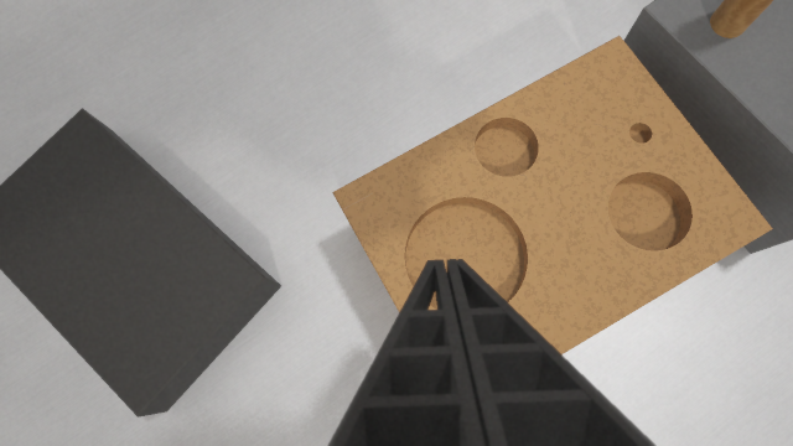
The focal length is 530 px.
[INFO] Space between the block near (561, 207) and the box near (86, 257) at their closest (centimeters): 4 cm
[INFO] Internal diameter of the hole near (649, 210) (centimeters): 3 cm
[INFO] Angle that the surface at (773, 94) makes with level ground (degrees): 0 deg
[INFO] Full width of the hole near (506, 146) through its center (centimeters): 2 cm
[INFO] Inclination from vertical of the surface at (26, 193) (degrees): 90 deg
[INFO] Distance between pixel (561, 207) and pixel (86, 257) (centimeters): 18 cm
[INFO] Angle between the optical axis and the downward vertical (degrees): 15 deg
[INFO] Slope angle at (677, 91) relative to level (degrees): 90 deg
